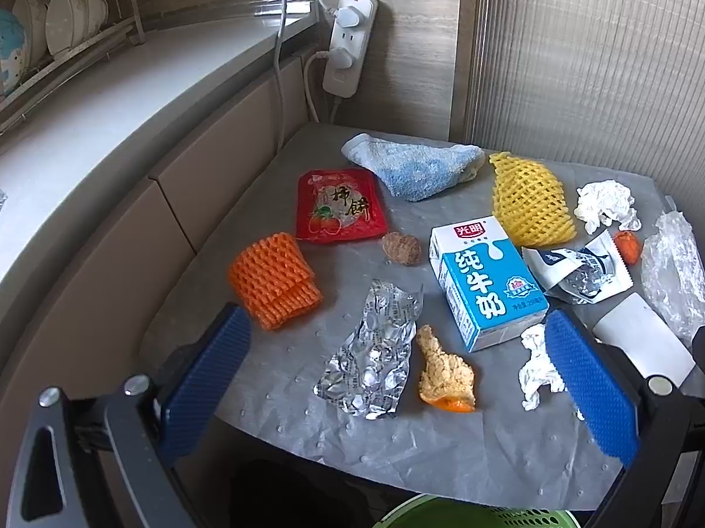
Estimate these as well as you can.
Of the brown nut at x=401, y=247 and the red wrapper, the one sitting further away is the red wrapper.
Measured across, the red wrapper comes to four inches.
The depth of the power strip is seventeen inches.
